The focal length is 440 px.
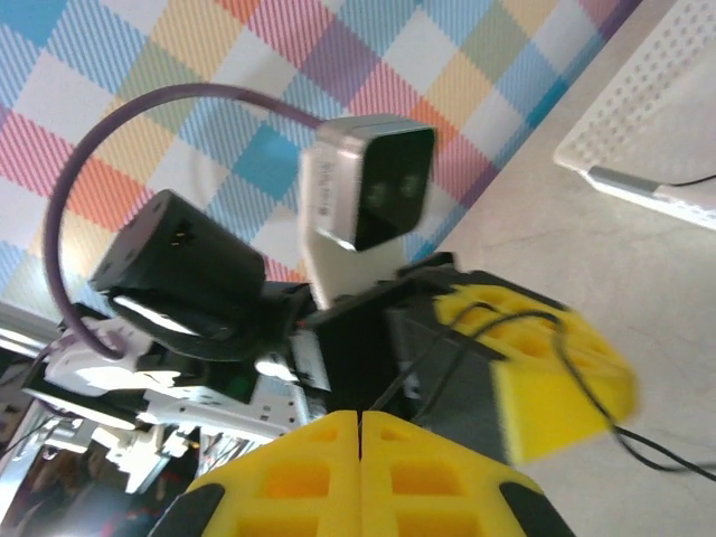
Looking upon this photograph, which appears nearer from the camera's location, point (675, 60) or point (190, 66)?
point (675, 60)

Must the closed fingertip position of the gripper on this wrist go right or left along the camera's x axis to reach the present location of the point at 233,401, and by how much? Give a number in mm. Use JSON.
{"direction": "left", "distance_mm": 77}

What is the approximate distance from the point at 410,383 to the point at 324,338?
1.40 inches

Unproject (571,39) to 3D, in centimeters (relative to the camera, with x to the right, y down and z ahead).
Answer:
(35.2, -37.2, 70.2)

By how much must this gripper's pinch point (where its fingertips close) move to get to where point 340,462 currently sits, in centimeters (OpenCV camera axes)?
(-0.3, -0.4, -2.3)

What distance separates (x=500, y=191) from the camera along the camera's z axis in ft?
2.22

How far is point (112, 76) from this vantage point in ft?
1.84

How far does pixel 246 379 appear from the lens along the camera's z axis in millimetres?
274

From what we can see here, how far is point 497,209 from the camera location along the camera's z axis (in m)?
0.67

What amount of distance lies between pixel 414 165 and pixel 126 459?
1370 millimetres

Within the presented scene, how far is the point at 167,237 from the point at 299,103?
502mm

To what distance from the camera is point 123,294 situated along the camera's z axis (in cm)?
18.9

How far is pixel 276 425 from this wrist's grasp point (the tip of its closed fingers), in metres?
0.41

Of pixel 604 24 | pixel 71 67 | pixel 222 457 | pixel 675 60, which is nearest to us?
pixel 675 60

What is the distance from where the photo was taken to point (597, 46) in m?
0.72

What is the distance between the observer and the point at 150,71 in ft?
1.87

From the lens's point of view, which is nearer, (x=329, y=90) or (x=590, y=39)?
(x=329, y=90)

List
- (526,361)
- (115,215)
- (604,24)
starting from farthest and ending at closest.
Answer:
(604,24)
(115,215)
(526,361)

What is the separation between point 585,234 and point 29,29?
705 mm

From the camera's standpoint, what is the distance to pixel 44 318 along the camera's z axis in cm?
67.6

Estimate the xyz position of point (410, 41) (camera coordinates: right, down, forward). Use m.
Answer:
(0.084, -0.333, 0.638)

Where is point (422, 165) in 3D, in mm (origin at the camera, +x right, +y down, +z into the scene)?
(27, -40, 168)

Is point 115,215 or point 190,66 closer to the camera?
point 190,66

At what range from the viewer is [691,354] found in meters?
0.38

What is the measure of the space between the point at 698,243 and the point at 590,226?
0.12m

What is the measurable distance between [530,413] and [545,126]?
0.65 m

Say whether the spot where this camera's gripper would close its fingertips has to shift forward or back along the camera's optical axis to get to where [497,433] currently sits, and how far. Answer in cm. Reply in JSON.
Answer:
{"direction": "forward", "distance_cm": 4.0}
